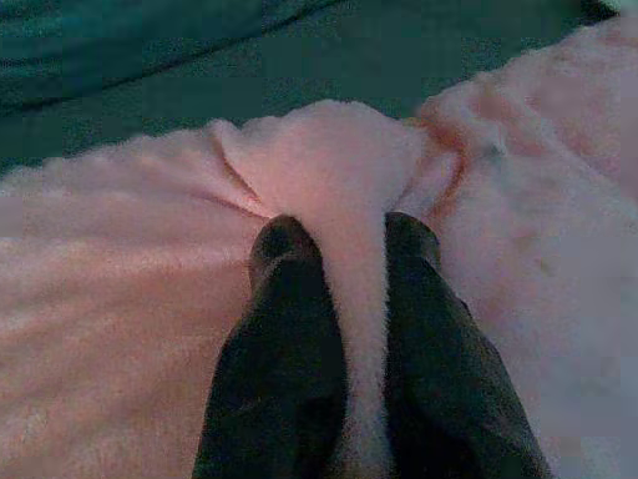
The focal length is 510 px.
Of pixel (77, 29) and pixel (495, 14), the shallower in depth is pixel (77, 29).
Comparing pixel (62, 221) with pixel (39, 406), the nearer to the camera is pixel (39, 406).
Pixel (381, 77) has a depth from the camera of 0.383 metres.
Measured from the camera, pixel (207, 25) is 0.417 metres away.
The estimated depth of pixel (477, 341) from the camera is 0.065 metres.
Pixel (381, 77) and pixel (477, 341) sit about 0.347 metres from each other.
